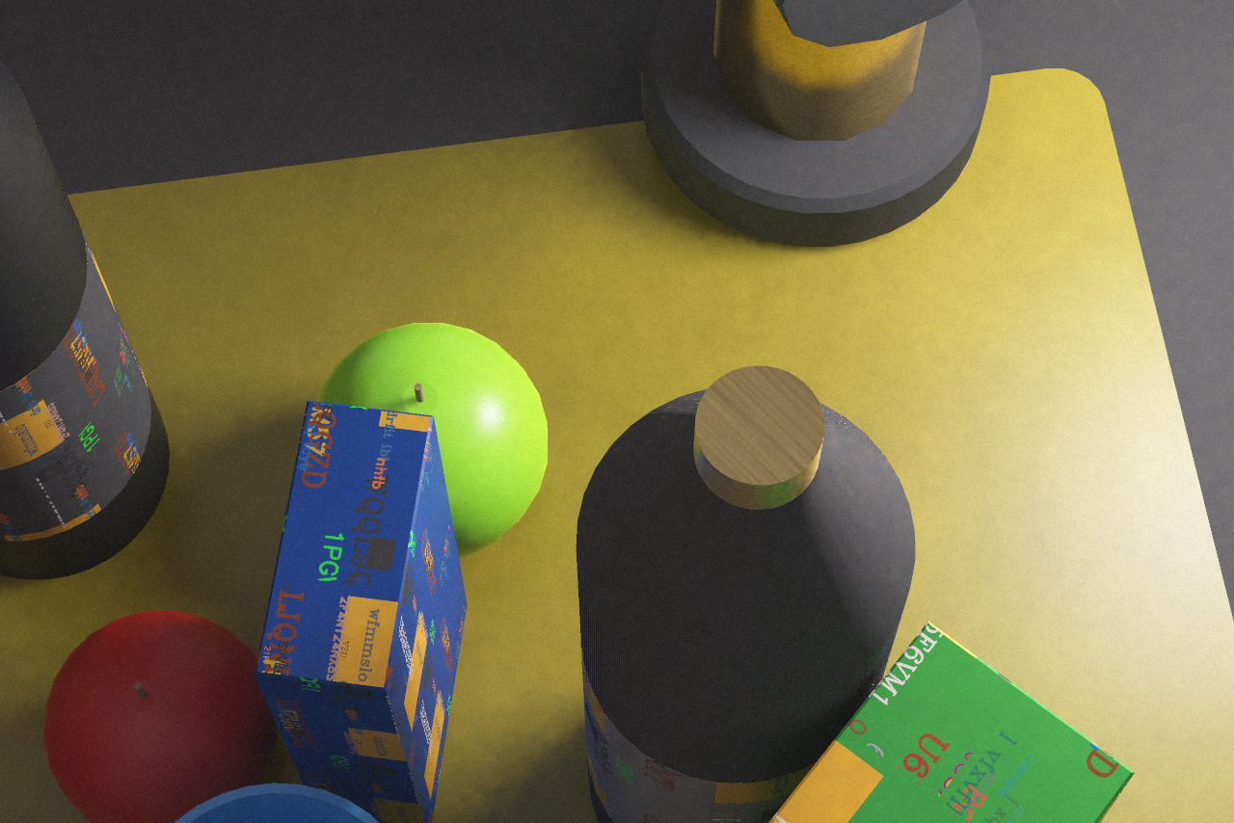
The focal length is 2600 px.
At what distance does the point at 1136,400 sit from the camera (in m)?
0.94

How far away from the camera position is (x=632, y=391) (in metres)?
0.94

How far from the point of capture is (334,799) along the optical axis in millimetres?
783

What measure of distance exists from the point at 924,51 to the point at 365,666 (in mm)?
360

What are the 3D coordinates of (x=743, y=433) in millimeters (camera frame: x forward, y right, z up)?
(601, 29, -5)

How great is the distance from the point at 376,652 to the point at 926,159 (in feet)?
1.06

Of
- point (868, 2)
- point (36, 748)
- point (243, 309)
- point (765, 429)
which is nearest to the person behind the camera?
point (765, 429)

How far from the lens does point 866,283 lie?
0.96m

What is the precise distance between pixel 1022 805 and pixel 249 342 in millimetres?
391

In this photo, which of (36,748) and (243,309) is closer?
(36,748)

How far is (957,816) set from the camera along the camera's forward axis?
66.8 cm

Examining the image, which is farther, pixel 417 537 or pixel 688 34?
pixel 688 34

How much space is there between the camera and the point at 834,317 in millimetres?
955

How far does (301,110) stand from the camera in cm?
99.0

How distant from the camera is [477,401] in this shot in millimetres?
864

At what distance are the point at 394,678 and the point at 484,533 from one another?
0.14 m

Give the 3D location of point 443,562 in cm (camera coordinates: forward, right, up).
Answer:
(82.5, -5.5, -4.8)
